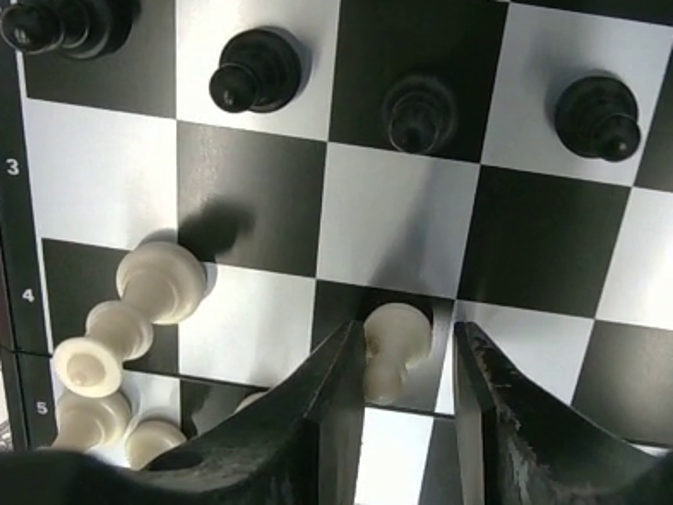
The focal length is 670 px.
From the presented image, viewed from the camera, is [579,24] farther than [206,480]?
Yes

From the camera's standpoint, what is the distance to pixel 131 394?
0.569ft

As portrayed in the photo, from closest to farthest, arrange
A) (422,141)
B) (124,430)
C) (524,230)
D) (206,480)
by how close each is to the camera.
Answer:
(206,480)
(422,141)
(524,230)
(124,430)

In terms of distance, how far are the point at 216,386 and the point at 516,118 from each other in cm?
9.6

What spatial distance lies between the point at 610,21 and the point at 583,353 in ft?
0.238

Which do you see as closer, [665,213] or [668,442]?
[665,213]

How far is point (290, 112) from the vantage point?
0.137 m

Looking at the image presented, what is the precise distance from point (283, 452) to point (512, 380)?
4.2cm

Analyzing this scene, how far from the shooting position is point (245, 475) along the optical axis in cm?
6.7

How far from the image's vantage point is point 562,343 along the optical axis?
0.148m

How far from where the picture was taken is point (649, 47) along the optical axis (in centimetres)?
12.0

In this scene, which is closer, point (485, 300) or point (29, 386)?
point (485, 300)

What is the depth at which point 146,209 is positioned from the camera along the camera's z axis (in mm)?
152

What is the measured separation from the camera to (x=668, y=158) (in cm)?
12.8

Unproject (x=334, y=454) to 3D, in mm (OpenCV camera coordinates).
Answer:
(0, 31, 102)

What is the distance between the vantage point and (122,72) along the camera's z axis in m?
0.140

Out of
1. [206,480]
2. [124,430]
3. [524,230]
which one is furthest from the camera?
[124,430]

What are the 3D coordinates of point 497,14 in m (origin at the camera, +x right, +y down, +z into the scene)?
(0.030, -0.044, 0.123)

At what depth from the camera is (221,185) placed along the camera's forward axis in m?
0.146

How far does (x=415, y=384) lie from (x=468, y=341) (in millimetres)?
34

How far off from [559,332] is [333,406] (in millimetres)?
69

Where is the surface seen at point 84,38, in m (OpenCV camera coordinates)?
(-0.046, -0.040, 0.130)

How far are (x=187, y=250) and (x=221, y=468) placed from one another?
3.37 inches
